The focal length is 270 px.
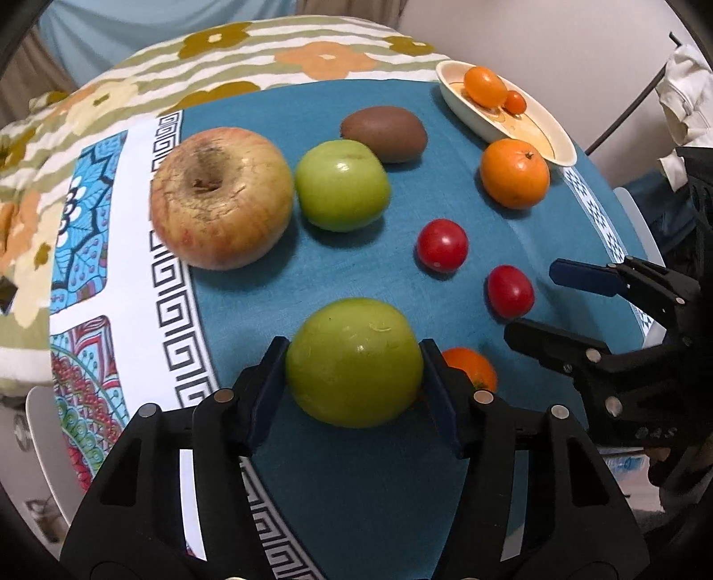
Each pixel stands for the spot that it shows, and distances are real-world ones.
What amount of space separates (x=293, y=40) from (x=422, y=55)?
1.410 ft

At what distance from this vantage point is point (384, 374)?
9.0cm

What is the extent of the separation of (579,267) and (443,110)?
8.40 inches

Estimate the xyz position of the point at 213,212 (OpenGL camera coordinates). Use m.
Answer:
(-0.056, 0.024, -0.097)

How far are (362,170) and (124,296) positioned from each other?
0.514 ft

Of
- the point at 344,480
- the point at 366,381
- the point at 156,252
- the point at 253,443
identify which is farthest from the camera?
the point at 156,252

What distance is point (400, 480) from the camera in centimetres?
11.2

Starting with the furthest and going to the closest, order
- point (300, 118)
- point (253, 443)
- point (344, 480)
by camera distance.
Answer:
point (300, 118)
point (344, 480)
point (253, 443)

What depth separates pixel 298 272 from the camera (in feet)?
0.49

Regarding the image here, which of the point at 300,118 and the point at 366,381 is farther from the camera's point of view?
the point at 300,118

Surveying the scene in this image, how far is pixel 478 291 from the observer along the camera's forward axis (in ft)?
0.54

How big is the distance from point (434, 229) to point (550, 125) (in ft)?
1.04

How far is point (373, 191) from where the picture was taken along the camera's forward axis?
5.21 inches

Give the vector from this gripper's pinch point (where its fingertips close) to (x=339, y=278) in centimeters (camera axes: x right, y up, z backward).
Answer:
(-0.8, 3.2, -2.2)

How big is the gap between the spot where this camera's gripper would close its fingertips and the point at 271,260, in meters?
0.07

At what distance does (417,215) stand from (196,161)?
139 mm

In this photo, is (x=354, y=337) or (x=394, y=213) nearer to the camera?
(x=354, y=337)

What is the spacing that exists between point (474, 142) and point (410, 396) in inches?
9.66

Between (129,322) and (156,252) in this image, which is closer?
(129,322)

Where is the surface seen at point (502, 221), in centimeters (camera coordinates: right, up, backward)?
(11.9, 4.1, -19.5)

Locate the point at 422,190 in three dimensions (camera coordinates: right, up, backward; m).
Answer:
(0.050, 0.061, -0.192)

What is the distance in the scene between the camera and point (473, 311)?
159 millimetres

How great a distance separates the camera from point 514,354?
151 millimetres

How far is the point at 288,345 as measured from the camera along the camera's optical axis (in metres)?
0.11

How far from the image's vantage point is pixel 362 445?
11.8 centimetres

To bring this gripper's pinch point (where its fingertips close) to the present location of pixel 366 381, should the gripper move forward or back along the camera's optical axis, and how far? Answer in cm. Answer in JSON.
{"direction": "back", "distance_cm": 4.3}

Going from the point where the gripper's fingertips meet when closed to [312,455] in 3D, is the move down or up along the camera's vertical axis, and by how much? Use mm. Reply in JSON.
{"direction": "down", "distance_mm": 55}
